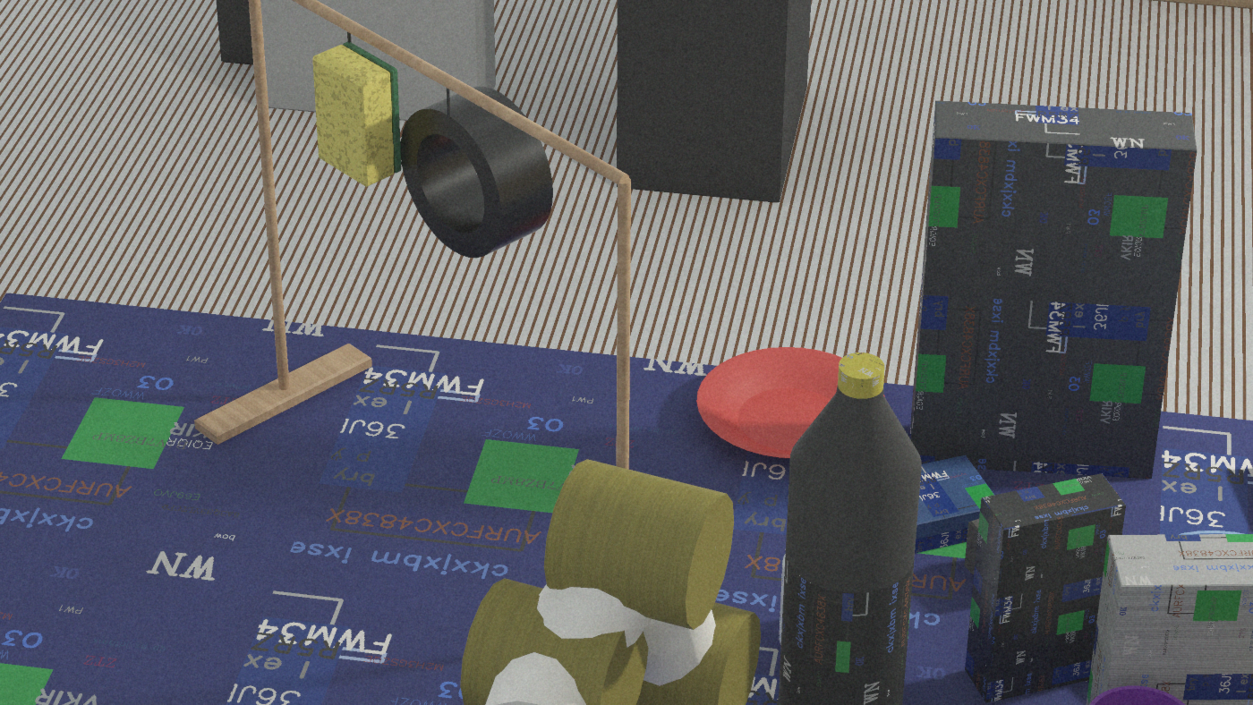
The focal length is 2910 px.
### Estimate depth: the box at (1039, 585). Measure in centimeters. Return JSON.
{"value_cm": 204}

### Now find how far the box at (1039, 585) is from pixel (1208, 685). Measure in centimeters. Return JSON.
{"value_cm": 14}

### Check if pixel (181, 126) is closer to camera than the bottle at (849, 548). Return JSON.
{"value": false}

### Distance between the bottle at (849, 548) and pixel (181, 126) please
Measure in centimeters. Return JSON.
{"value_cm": 229}

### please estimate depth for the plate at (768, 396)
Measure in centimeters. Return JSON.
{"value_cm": 239}

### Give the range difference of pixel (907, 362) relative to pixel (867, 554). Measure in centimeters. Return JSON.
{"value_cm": 165}

